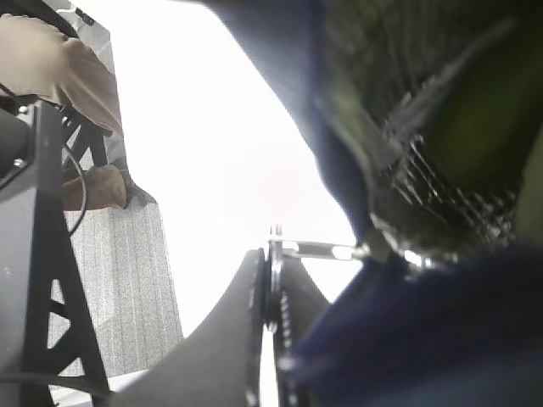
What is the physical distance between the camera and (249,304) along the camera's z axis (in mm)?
86

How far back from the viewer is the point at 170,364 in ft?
0.220

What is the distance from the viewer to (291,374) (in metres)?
0.066

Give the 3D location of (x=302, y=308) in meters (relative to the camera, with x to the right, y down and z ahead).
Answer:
(0.006, 0.024, 0.084)

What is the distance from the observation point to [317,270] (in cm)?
19.7

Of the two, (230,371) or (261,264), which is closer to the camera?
(230,371)

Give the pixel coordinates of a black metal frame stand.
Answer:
(43, 280)

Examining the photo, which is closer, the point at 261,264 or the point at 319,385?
the point at 319,385

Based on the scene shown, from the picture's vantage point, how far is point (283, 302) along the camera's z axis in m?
0.088

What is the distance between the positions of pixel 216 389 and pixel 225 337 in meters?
0.016

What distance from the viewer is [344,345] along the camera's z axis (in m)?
0.073

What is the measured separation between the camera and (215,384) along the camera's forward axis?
60mm

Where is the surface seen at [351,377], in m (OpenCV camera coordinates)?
(0.012, 0.028, 0.062)

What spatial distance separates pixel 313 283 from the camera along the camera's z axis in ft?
0.312

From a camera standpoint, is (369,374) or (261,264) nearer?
(369,374)

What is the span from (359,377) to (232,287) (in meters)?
0.039
